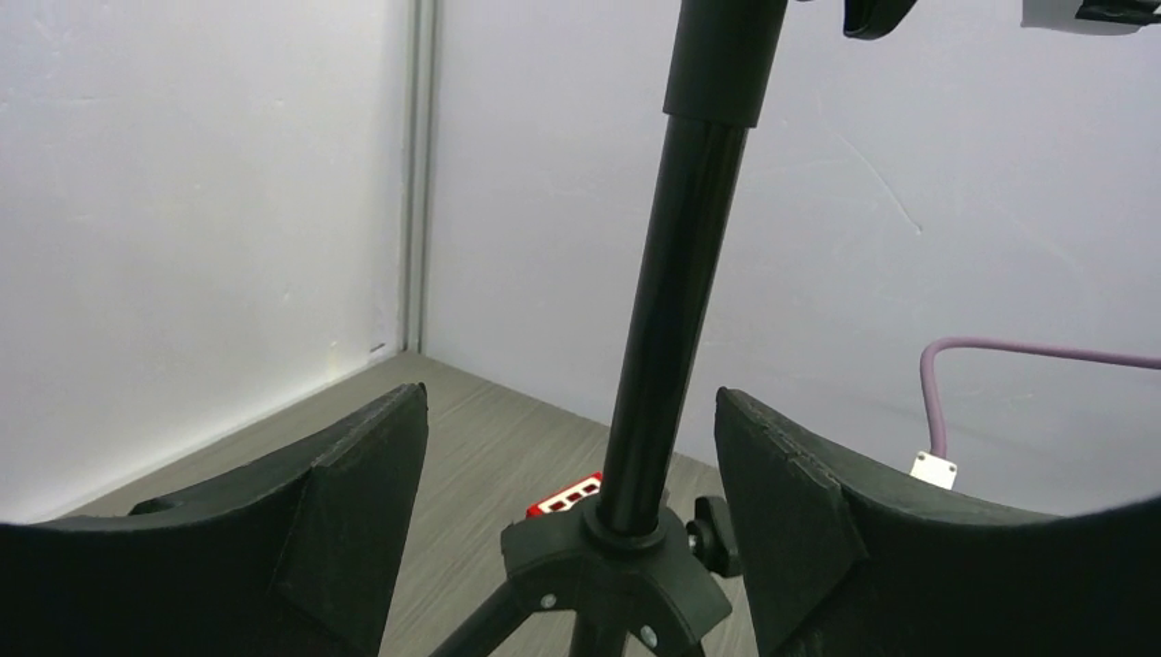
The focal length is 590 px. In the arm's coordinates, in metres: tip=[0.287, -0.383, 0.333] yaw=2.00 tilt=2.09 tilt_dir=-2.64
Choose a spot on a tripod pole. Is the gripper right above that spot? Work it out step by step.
Tripod pole: at (671, 303)
Where the gripper would land: (549, 569)
Gap right in the image ≈ 0.022 m
Gap up in the image ≈ 0.005 m
Image right, in the arm's axes = (cos(yaw), sin(yaw)) = (cos(2.00), sin(2.00)) = (-0.416, 0.909)
Image up, in the arm's axes = (-sin(yaw), cos(yaw)) = (-0.909, -0.416)
Move = gap right * image right + gap up * image up = 0.022 * (-0.416, 0.909) + 0.005 * (-0.909, -0.416) = (-0.014, 0.018) m
Goal = tip + move = (0.287, -0.383) + (-0.014, 0.018) = (0.273, -0.365) m
Length of the move = sqrt((-0.014)^2 + 0.018^2) = 0.023 m
Lined up (within 0.02 m)? 0.023 >= 0.02, so no
